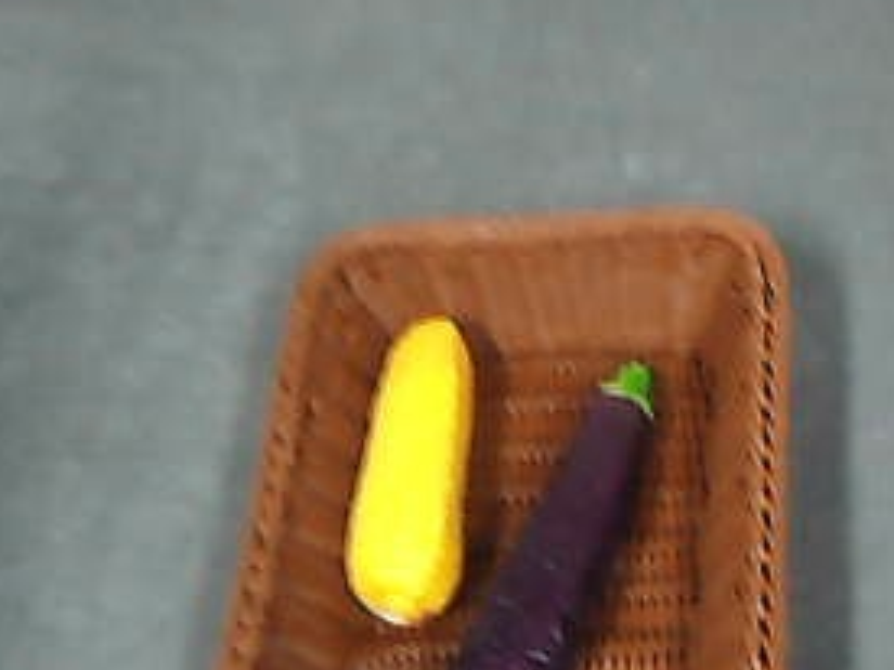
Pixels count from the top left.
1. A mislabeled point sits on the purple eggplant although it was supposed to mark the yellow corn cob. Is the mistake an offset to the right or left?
Right.
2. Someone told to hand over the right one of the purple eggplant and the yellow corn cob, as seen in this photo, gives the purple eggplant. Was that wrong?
No.
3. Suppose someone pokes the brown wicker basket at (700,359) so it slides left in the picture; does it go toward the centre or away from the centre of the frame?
Toward the centre.
